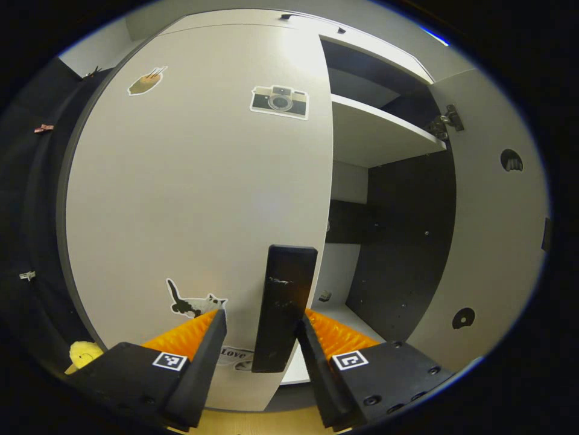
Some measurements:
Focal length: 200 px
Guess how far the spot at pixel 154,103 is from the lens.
~11.1 centimeters

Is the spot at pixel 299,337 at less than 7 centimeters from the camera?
nope

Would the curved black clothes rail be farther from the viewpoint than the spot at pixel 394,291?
not in frame

